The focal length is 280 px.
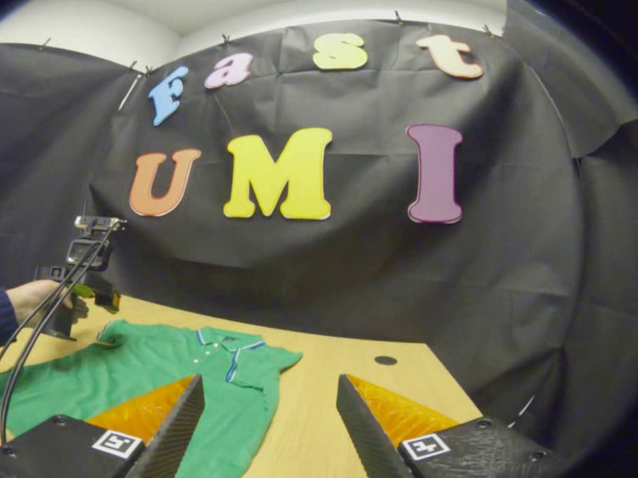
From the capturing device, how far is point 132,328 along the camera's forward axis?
1.722 feet

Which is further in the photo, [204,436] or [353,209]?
[353,209]

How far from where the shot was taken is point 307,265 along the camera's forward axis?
2.460 feet

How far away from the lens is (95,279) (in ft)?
1.043

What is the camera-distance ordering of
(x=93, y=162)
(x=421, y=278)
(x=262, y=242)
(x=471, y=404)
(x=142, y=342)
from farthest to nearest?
1. (x=93, y=162)
2. (x=262, y=242)
3. (x=421, y=278)
4. (x=142, y=342)
5. (x=471, y=404)

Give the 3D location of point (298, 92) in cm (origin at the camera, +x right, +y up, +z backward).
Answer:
(-4.4, 55.8, -78.4)

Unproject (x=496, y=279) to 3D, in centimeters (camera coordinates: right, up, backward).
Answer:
(48.7, -10.8, -61.3)

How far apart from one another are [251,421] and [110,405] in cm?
22.2

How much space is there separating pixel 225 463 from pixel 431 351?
2.089 feet

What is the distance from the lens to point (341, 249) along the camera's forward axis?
73.4cm

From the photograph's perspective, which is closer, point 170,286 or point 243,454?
point 243,454

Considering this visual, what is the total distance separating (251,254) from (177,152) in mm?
540

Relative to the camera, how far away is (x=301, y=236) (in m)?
0.745

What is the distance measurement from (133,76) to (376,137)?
138.2cm

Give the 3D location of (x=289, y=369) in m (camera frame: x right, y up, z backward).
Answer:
(-0.052, -0.301, -0.492)

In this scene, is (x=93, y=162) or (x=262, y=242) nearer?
(x=262, y=242)

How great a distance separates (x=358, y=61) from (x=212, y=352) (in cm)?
107.5

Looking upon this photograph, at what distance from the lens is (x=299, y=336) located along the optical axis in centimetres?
68.5

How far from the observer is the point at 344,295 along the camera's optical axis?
739 millimetres

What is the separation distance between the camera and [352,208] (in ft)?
2.354

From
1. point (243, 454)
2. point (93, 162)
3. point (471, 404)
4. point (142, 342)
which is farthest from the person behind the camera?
point (93, 162)

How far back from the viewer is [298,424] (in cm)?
31.5

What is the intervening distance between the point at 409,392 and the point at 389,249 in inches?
16.18
